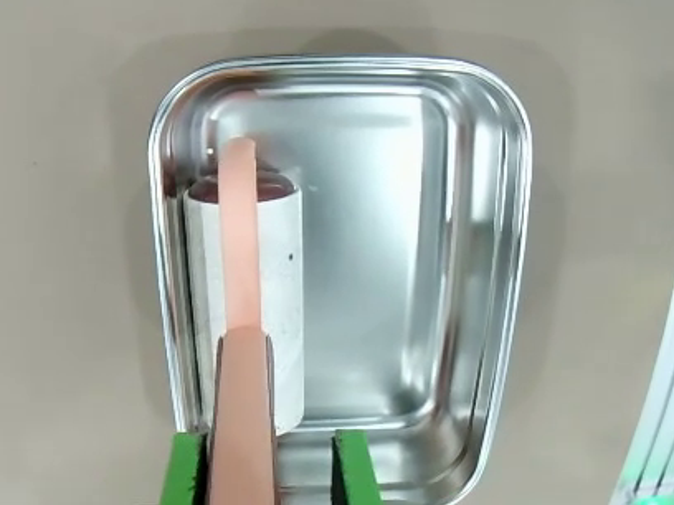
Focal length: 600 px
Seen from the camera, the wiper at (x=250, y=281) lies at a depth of 19 centimetres.
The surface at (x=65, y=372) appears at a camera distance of 27 centimetres.
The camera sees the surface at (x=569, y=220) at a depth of 27 centimetres.
